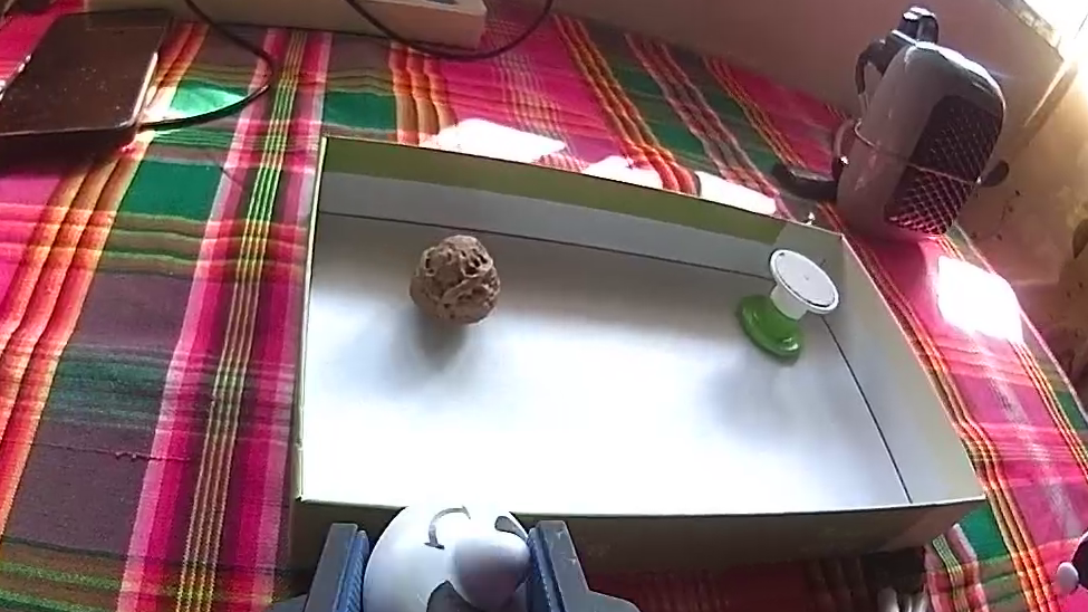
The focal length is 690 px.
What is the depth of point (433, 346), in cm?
22.7
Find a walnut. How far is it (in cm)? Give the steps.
Location: (453, 287)
Edges: (438, 318), (478, 239)
Apparent size = √((478 - 438)² + (318 - 239)²) = 89 px
Actual size ≈ 2.9 cm
Depth = focal length · actual size / apparent size = 690 · 2.9 / 89 = 22.5 cm
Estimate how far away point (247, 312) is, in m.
0.222
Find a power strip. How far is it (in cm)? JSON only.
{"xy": [422, 5], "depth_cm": 38.1}
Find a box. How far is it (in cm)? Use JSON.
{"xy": [614, 402], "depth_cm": 23.0}
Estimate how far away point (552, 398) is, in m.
0.224
